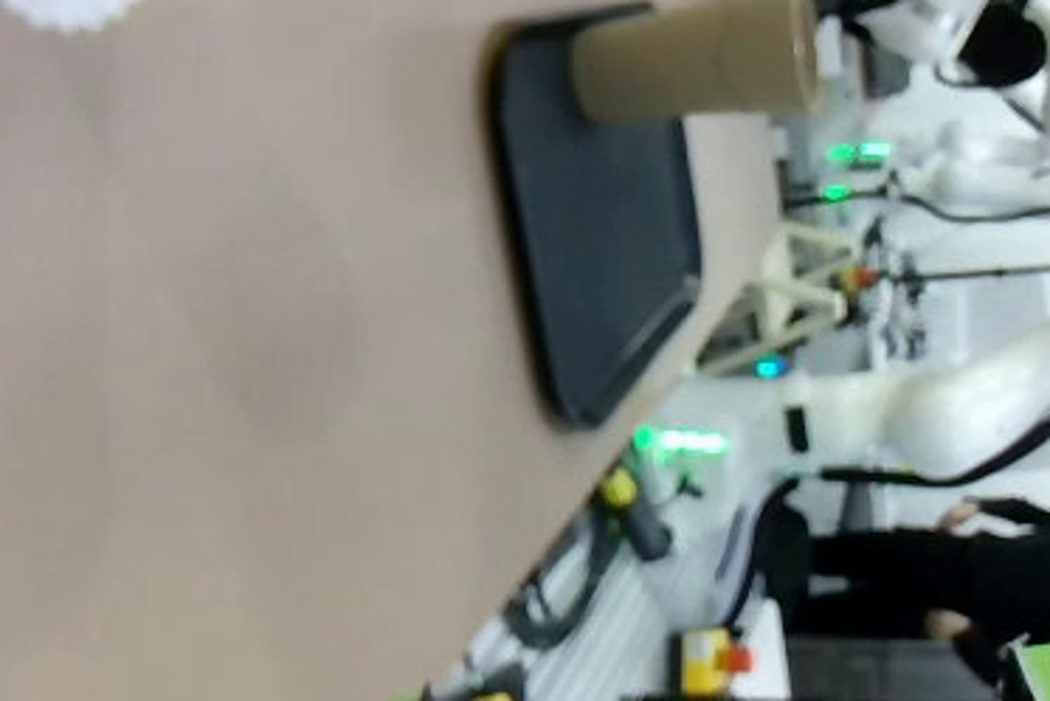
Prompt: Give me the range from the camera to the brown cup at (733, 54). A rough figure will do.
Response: 56 cm.

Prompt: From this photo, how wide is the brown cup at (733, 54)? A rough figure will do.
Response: Best guess: 6 cm.

